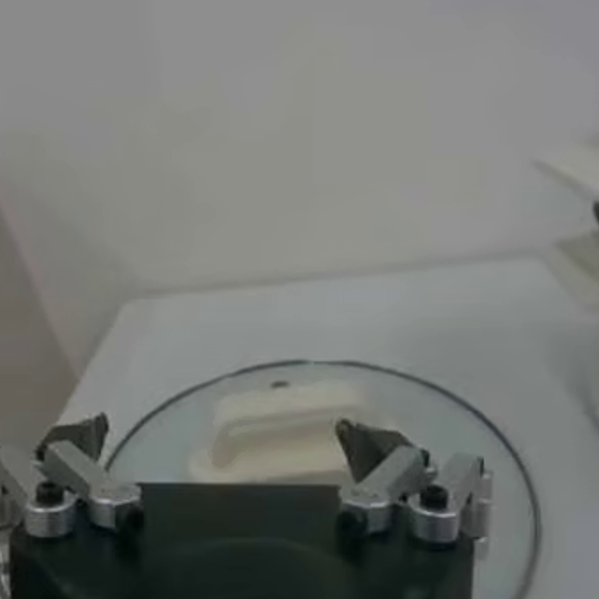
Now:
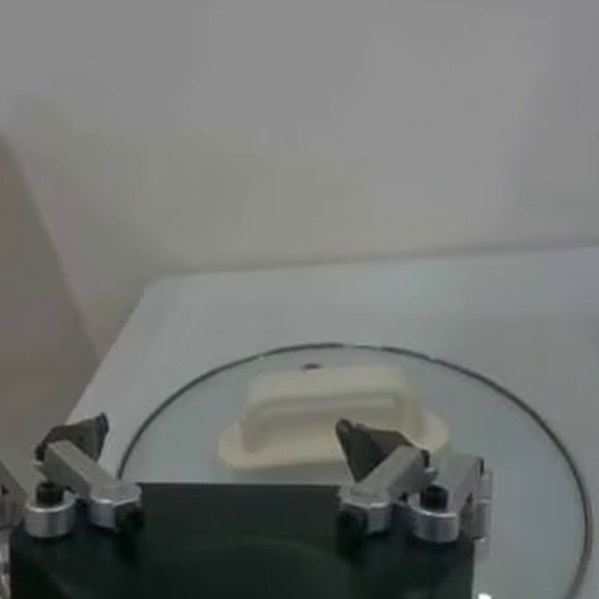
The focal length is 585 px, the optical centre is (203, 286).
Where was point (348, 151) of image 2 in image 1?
[311, 172]
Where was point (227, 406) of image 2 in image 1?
[199, 426]
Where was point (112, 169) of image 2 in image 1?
[83, 195]
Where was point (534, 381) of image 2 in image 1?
[490, 391]
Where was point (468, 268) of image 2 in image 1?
[430, 281]
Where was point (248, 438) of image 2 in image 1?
[219, 456]
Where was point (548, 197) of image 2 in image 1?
[502, 211]
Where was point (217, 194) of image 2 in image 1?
[186, 216]
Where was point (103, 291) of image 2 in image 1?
[78, 314]
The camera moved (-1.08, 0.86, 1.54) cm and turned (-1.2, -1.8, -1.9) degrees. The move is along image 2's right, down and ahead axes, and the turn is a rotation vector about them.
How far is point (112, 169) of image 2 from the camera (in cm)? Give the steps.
Match in image 1: (83, 195)
Lens distortion: small
With the camera's turn undone = (83, 195) rotated by (1.2, 1.8, 1.9) degrees = (105, 179)
Disparity in y = 179 − 169 = 10 px
Pixels from centre = 179 − 286 = -107 px
Depth = (focal length × move down − pixels from centre × move ahead) ÷ disparity = (585 × 0.86 − (-107) × 1.54) ÷ 10 = (503.1 − (-164.78)) ÷ 10 = 667.88 ÷ 10 = 66.8 cm
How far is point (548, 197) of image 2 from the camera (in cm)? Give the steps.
Match in image 1: (502, 211)
Lens distortion: small
With the camera's turn undone = (502, 211) rotated by (1.2, 1.8, 1.9) degrees = (529, 208)
Disparity in x = 529 − 548 = -19 px
Pixels from centre = 529 − 203 = 326 px
Depth = (focal length × move right − pixels from centre × move ahead) ÷ disparity = (585 × (-1.08) − 326 × 1.54) ÷ (-19) = (-631.8 − 502.04) ÷ (-19) = -1133.84 ÷ (-19) = 59.7 cm
